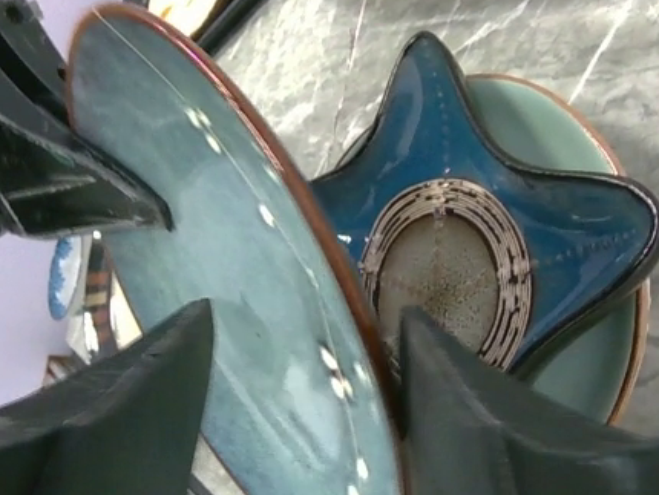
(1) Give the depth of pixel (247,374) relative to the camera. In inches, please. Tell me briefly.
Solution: The estimated depth of pixel (247,374) from the camera is 9.7 in.
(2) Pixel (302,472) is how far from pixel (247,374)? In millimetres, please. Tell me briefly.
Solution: The distance separating pixel (247,374) and pixel (302,472) is roughly 44 mm.
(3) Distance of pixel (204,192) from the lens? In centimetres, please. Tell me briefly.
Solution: The estimated depth of pixel (204,192) from the camera is 21.9 cm.
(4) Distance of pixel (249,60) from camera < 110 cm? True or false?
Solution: true
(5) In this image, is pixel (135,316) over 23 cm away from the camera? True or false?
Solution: true
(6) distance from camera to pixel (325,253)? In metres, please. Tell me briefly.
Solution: Pixel (325,253) has a depth from the camera of 0.133 m.
